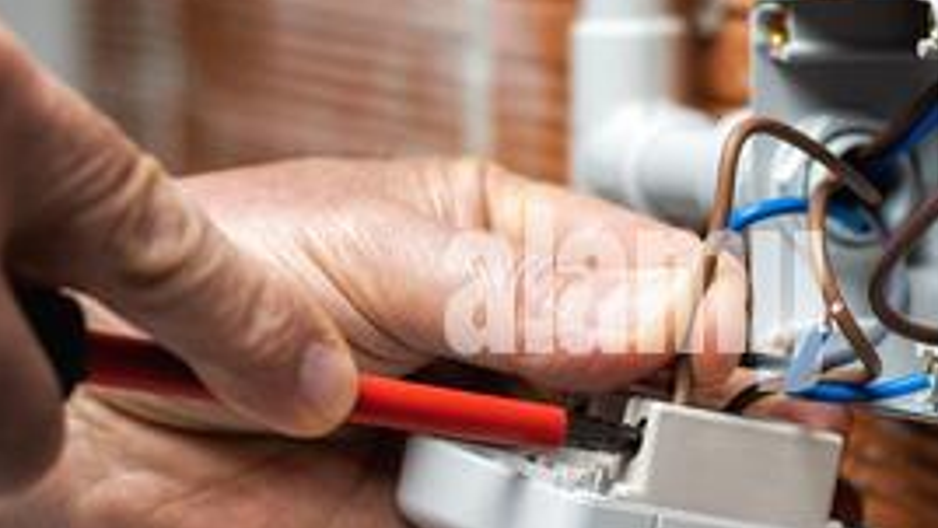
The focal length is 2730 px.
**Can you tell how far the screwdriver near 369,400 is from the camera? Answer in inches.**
about 17.2 inches

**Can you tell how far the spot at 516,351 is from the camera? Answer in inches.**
about 19.0 inches

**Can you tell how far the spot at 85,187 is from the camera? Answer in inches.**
about 15.3 inches

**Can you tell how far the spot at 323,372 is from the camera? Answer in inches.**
about 16.6 inches

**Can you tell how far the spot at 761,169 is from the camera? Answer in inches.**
about 19.5 inches

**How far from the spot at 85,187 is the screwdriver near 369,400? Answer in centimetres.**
about 6.9 centimetres

